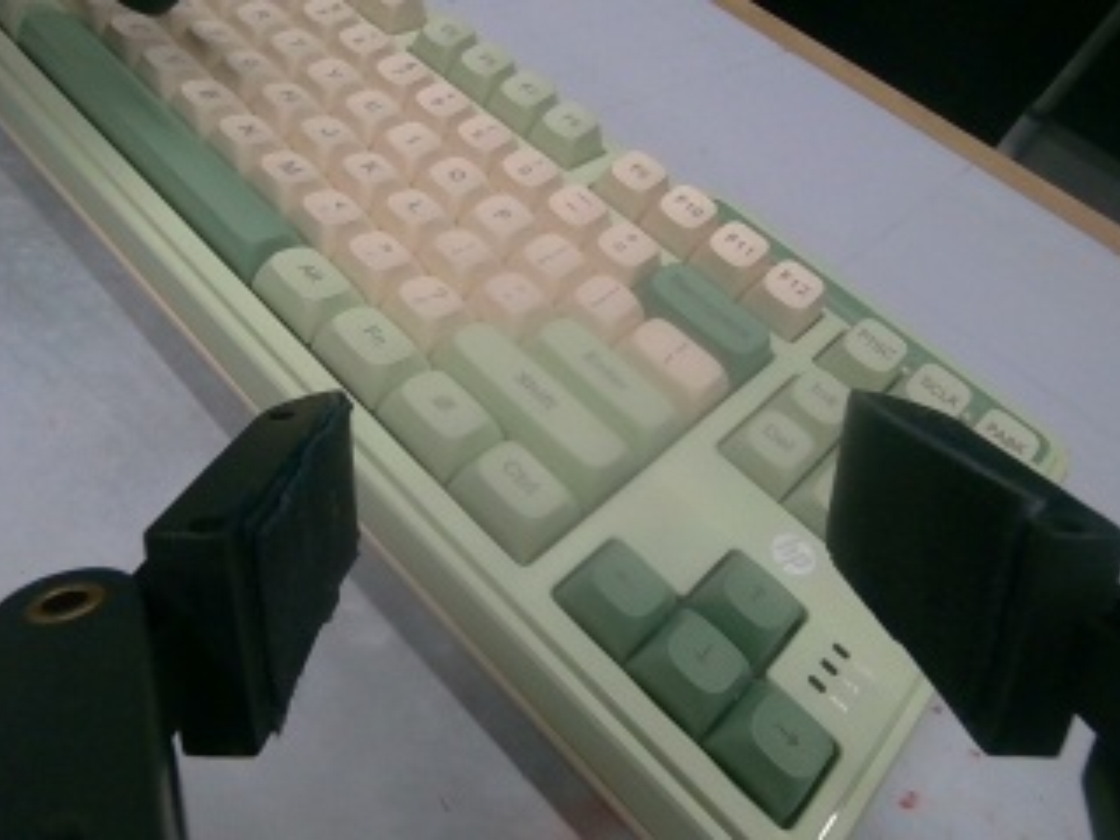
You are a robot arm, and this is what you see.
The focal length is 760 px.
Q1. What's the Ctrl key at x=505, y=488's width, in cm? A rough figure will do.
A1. Approximately 2 centimetres.

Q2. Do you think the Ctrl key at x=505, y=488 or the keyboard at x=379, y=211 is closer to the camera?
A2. The Ctrl key is nearer the lens.

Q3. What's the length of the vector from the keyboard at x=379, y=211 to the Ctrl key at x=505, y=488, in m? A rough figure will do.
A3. About 0.09 metres apart.

